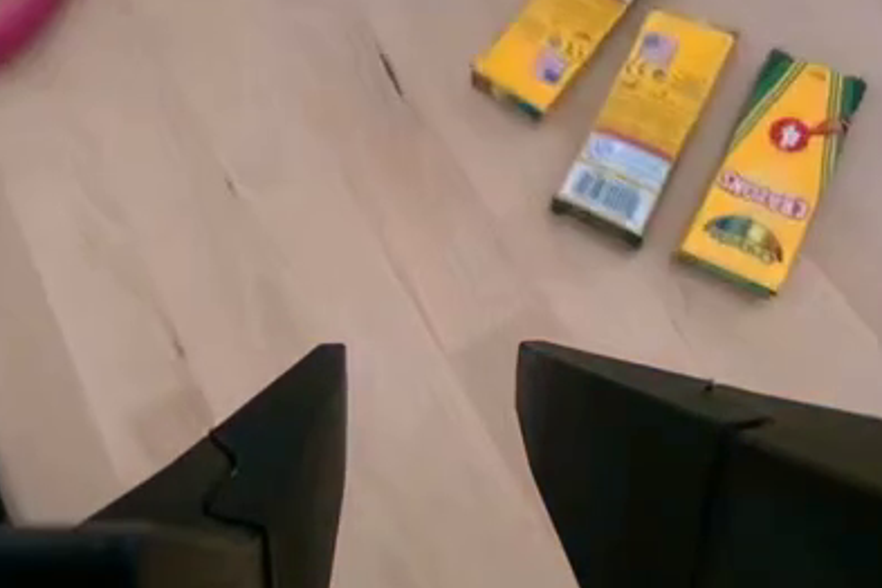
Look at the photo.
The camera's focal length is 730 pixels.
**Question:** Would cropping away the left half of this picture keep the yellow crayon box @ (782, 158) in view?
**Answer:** yes

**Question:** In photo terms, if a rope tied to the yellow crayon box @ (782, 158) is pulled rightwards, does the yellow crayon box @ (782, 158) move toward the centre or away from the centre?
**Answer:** away from the centre

